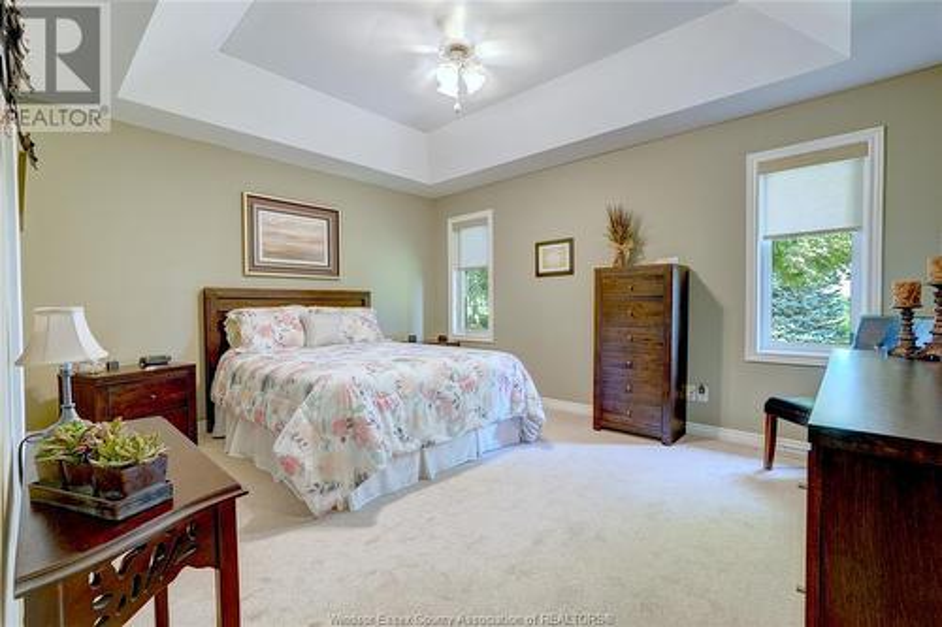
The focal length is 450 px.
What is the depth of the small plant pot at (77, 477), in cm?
91.9
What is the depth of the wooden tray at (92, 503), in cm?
89.9
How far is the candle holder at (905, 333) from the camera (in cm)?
185.3
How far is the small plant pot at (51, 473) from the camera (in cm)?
95.2
